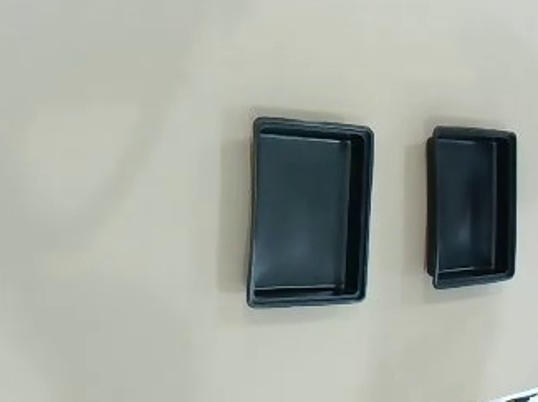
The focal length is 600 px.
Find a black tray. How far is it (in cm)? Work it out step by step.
Position in the image: (313, 167)
Opposite edges: (306, 304), (313, 123)
Span in the image = sqrt((313 - 306)^2 + (304 - 123)^2) = 181 px
True span: about 18.7 cm
Depth = focal length * true span / span in the image = 600 * 18.7 / 181 = 62.0 cm
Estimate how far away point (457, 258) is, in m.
0.719
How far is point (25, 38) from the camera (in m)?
0.498
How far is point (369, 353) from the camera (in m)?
0.695
